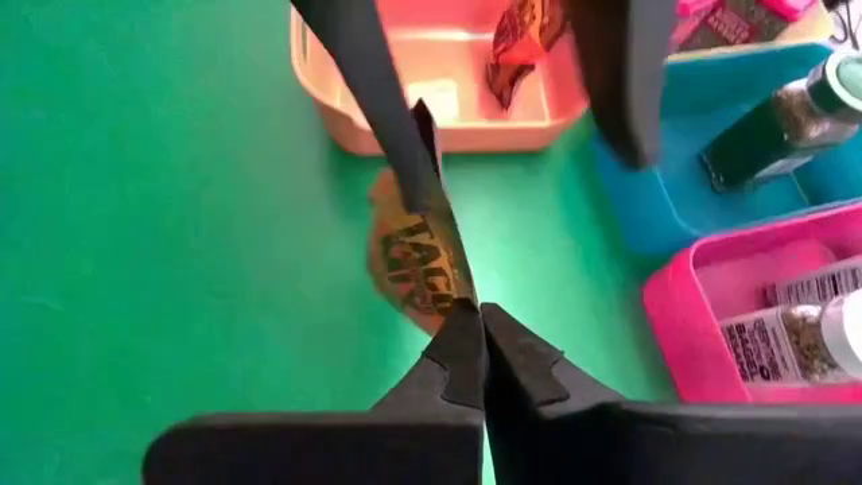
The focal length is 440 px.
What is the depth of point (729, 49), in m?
0.31
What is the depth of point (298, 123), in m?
0.33
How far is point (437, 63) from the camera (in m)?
0.36
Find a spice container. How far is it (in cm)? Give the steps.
Position in the image: (806, 119)
Edge pixels: (770, 97), (810, 157)
Span in pixels = √((810 - 770)² + (157 - 97)²) = 72 px
Physical span ≈ 4.9 cm
Depth = focal length · physical span / span in pixels = 440 · 4.9 / 72 = 29.9 cm
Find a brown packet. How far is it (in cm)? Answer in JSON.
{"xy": [531, 26], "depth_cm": 27.8}
